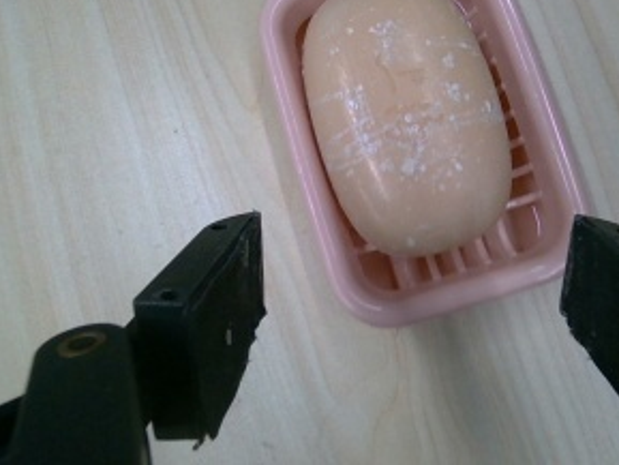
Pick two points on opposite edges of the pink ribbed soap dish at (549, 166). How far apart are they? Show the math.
Physical size: about 8.6 cm
Opposite edges: (293, 166), (549, 88)
Size in the image = sqrt((549 - 293)^2 + (166 - 88)^2) = 268 px
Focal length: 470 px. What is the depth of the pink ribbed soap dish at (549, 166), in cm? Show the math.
Distance = focal length * physical size / size in the image = 470 * 8.6 / 268 = 15.1 cm
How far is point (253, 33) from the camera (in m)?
0.19
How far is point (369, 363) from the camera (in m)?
0.17
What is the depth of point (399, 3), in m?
0.14
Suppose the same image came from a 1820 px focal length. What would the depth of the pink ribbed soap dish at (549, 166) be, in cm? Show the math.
Distance = focal length * physical size / size in the image = 1820 * 8.6 / 268 = 58.4 cm
